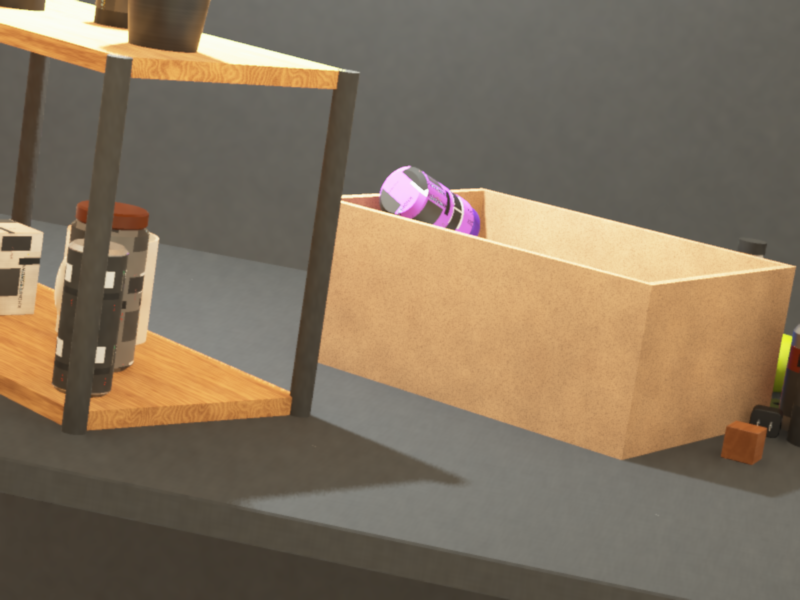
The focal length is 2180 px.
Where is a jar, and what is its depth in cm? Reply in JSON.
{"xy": [427, 202], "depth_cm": 226.9}
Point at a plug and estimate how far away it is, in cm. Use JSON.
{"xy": [767, 419], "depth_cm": 223.8}
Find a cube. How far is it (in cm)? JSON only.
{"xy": [743, 442], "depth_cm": 211.8}
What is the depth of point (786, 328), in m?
2.821
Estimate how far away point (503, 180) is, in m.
2.866
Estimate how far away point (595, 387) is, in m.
2.074
